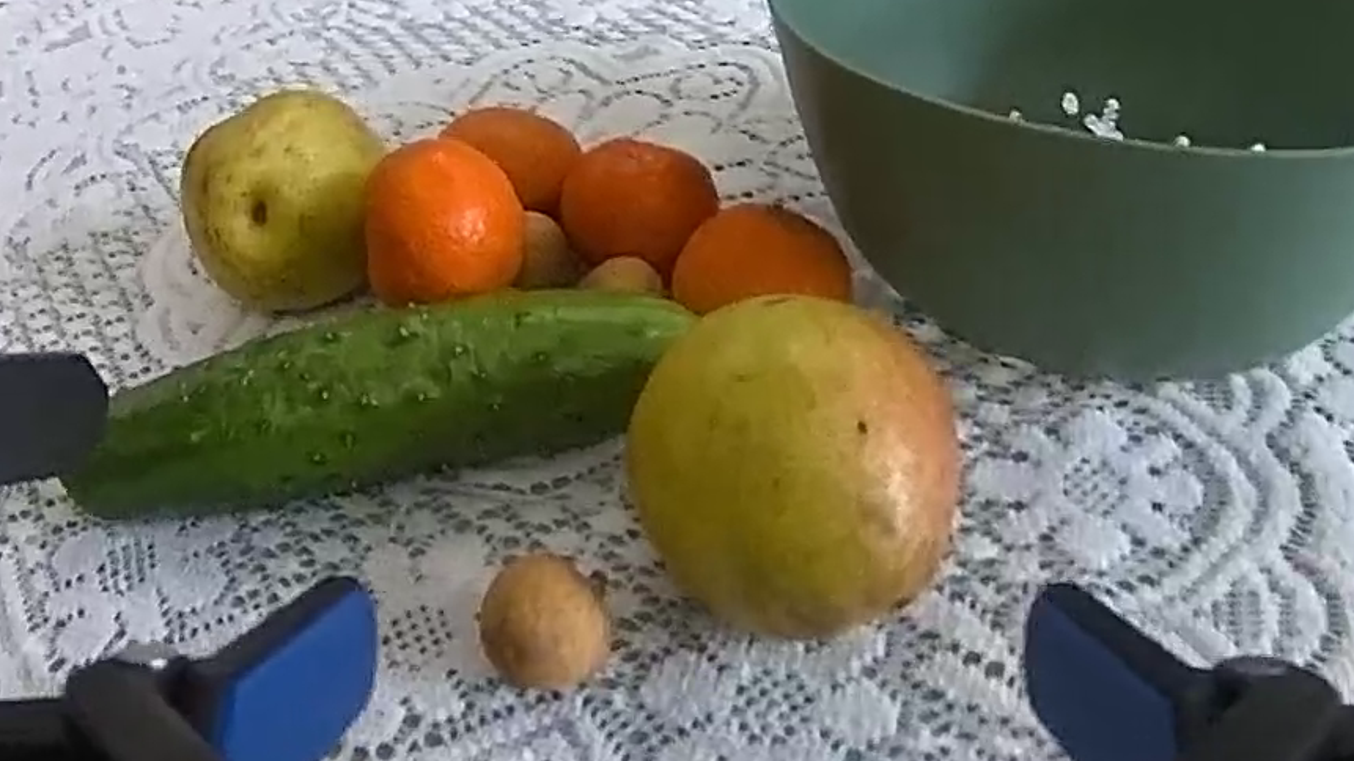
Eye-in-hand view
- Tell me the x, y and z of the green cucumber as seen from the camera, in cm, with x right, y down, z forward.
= [-7.2, 1.7, 25.3]
